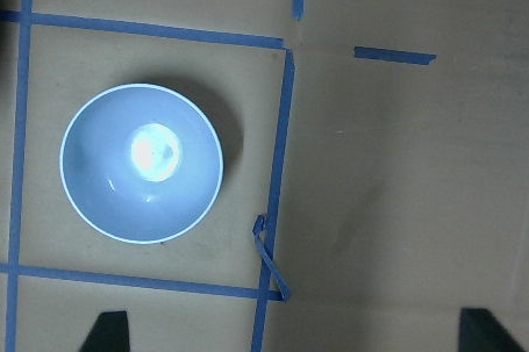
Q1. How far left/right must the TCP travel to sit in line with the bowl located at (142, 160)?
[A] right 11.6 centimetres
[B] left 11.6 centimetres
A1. B

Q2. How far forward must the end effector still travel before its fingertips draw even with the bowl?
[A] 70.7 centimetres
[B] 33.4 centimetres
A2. B

